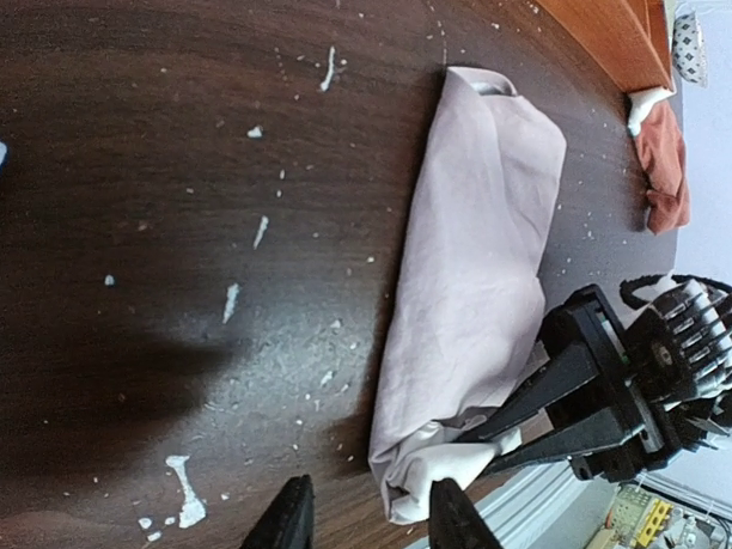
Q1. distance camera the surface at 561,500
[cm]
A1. 36.1 centimeters

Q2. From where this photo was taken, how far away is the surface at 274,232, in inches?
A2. 4.7 inches

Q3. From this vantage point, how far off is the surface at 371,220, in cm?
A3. 14.1 centimeters

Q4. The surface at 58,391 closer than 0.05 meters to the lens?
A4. no

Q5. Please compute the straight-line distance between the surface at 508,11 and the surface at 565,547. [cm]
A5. 68.7 centimeters

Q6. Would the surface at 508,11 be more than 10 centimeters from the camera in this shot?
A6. yes

